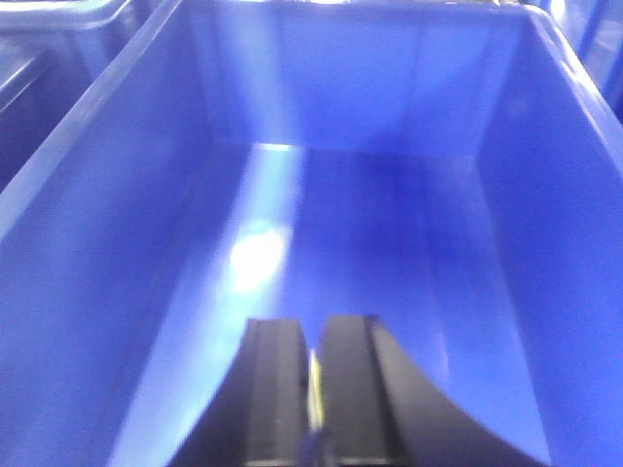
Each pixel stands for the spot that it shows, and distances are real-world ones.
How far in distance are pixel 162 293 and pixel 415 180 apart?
0.952 feet

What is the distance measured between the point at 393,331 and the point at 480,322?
0.239 feet

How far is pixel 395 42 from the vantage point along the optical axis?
484mm

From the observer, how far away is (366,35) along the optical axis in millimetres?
482

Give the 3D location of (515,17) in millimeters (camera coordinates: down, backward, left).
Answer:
(-190, -456, -192)

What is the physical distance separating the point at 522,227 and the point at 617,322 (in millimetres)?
148

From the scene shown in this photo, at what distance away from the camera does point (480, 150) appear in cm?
52.9

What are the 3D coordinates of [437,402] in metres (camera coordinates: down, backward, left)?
(0.030, -0.079, -0.021)

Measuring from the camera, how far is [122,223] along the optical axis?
1.181ft

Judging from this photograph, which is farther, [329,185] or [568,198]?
[329,185]

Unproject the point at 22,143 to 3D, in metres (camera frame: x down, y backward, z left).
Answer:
(-0.059, -0.378, 0.224)

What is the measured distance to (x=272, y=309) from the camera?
396 millimetres

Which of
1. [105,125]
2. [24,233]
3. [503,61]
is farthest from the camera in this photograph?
[503,61]

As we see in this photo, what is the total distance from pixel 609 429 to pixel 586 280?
0.286 feet

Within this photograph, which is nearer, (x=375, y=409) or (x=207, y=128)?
(x=375, y=409)

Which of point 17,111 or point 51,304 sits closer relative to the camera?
point 51,304

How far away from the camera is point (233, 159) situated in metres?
0.557

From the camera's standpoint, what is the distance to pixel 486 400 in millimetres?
342

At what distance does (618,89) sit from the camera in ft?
1.654

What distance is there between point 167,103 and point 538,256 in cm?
33.9

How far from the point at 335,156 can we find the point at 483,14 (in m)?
0.208

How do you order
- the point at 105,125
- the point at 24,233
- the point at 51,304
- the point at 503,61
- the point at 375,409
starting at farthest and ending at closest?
the point at 503,61 > the point at 105,125 > the point at 51,304 > the point at 24,233 > the point at 375,409

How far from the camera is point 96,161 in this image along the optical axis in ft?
1.053
